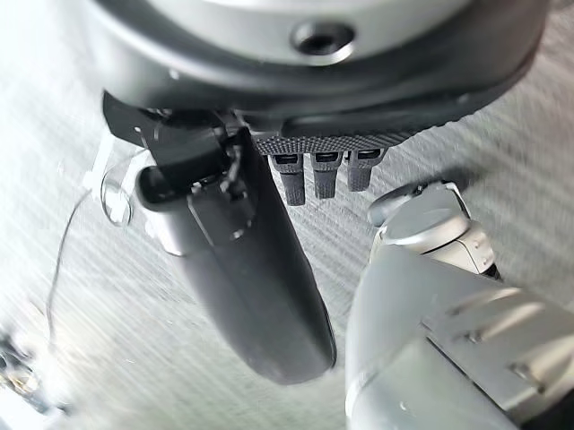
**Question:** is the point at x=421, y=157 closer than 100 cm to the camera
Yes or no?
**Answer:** Yes

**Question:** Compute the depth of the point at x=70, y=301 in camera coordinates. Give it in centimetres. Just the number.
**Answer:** 101.9

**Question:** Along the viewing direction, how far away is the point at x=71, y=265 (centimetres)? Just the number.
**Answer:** 97.1

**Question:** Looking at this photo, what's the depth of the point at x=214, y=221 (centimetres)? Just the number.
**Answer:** 6.2

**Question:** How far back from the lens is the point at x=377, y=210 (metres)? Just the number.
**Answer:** 0.558

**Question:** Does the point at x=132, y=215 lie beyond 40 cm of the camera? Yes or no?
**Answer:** Yes

